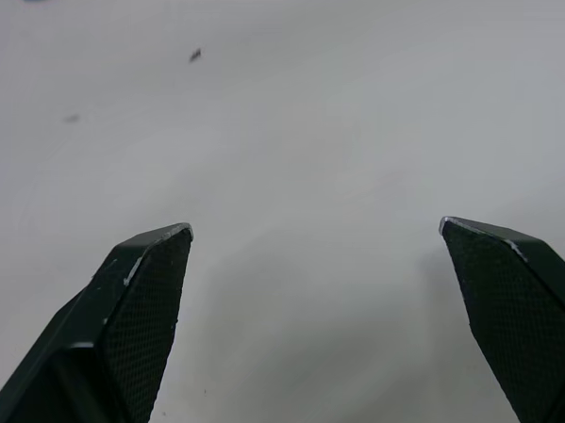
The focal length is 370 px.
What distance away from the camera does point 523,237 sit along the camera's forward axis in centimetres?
7.3

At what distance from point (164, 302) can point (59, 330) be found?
24 mm

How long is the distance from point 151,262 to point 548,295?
71 millimetres

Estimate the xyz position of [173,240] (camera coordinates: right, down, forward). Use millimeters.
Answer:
(-26, 7, 88)

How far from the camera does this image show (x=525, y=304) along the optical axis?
0.07 m

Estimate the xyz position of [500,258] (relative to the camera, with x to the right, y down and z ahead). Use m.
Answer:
(0.044, 0.009, 0.073)

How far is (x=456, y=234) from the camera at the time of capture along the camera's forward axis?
0.310ft

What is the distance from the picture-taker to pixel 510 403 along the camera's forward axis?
0.07m

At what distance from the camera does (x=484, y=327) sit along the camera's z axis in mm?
83

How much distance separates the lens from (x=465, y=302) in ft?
0.30

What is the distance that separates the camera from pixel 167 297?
0.269ft

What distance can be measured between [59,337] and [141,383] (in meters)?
0.02

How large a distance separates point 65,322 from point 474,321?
0.09 meters

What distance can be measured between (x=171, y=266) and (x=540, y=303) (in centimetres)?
7.4

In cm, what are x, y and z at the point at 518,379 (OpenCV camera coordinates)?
(4.6, 3.3, 7.1)

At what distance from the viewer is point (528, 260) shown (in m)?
0.07

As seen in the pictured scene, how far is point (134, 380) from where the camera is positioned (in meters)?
0.07

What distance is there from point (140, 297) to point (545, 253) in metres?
0.07
